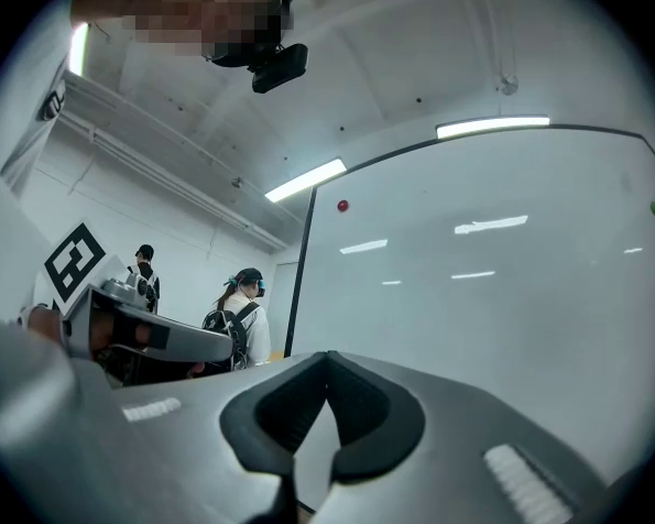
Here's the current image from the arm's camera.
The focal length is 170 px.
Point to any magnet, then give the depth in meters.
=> (341, 206), 0.41 m
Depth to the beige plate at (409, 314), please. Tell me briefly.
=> The camera can't see the beige plate from here.
